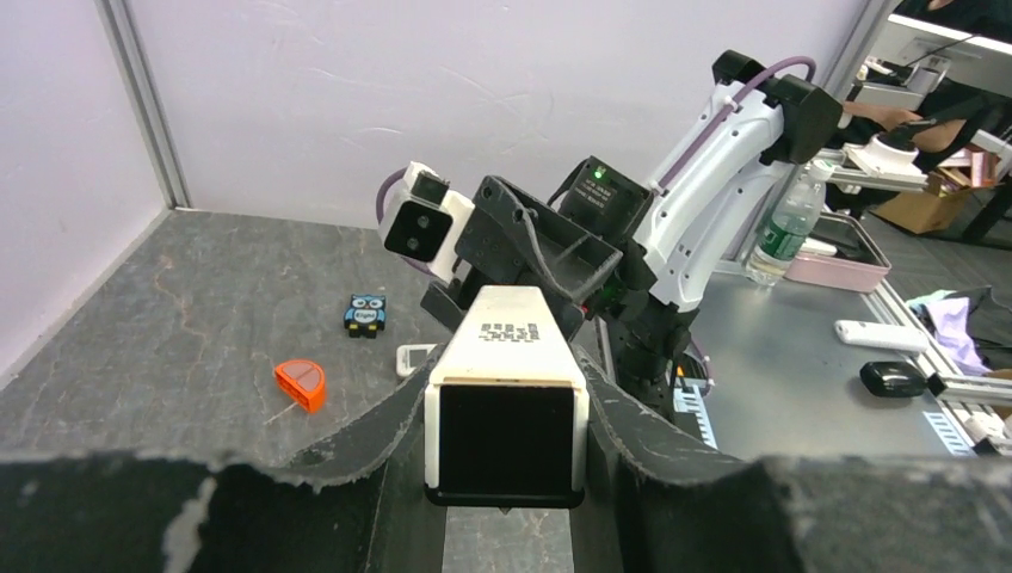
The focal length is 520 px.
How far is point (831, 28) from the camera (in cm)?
71.6
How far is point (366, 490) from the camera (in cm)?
6.0
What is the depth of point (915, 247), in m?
2.651
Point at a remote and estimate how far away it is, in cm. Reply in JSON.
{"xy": [905, 339], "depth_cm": 83.0}
